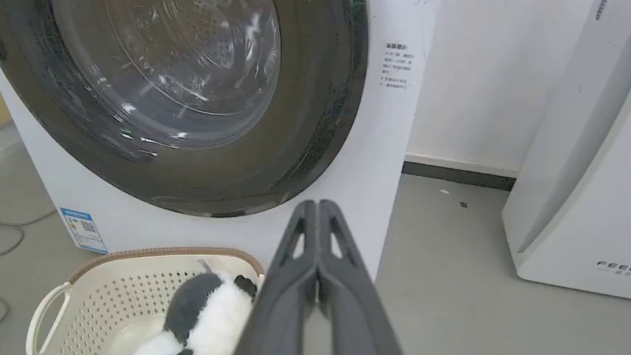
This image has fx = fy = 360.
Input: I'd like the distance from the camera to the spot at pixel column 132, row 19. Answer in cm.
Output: It's 47.9 cm away.
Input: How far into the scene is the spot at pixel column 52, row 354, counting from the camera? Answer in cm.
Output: 46.2 cm, roughly.
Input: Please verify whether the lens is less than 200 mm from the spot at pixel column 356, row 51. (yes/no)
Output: No.
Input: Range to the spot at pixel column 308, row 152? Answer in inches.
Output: Around 17.0 in.
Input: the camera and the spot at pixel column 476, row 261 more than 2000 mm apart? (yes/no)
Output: No.
